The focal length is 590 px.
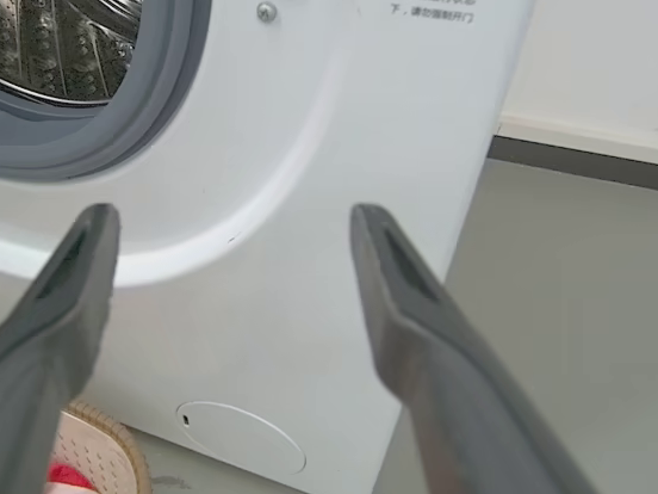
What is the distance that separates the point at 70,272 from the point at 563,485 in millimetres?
71

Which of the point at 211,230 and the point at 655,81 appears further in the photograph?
the point at 655,81

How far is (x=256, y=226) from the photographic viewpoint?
0.32 meters

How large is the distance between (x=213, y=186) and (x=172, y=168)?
28mm

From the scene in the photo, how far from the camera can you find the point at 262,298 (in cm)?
36.2

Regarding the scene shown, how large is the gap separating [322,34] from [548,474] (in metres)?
0.22

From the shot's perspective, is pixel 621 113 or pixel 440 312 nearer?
pixel 440 312

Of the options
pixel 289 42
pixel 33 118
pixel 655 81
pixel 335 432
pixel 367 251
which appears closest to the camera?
pixel 367 251

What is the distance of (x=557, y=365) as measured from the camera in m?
0.70

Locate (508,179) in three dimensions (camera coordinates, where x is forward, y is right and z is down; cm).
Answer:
(92.9, 26.4, -10.4)

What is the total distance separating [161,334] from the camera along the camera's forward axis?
42.0cm

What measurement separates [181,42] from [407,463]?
1.560ft

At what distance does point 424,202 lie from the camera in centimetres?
28.2

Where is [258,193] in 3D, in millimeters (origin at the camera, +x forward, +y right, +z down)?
(319, -39, -29)

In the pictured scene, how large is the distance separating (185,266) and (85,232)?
0.886ft

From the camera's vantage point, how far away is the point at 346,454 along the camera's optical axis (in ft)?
1.56

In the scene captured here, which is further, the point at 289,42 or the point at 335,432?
the point at 335,432

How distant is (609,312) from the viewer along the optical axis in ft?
2.50

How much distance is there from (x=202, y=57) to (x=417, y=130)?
0.362 ft

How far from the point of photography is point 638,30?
78.3 cm

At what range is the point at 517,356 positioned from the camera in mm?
706

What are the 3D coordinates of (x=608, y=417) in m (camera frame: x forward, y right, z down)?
(0.664, 0.279, 0.171)

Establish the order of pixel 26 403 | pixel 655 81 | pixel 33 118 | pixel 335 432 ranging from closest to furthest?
1. pixel 26 403
2. pixel 33 118
3. pixel 335 432
4. pixel 655 81
